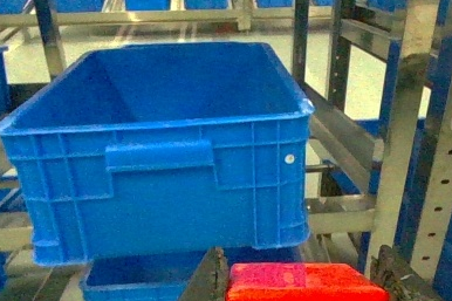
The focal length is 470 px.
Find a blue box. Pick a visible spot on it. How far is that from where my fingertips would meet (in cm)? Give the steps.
Where the fingertips would meet: pixel (301, 266), depth ≈ 10.1 cm
Blue box: pixel (82, 150), depth ≈ 47.4 cm
Forward = object depth - fingertip depth = 47.4 - 10.1 = 37.3 cm
Right of the fingertips ≈ -18.7 cm
Down from the fingertips ≈ -3.2 cm
Straight-line distance = √(forward² + right² + down²) = √(37.3² + (-18.7)² + (-3.2)²) = 41.8 cm
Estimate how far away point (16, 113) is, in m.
0.516
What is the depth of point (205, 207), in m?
0.518
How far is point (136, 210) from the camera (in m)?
0.510
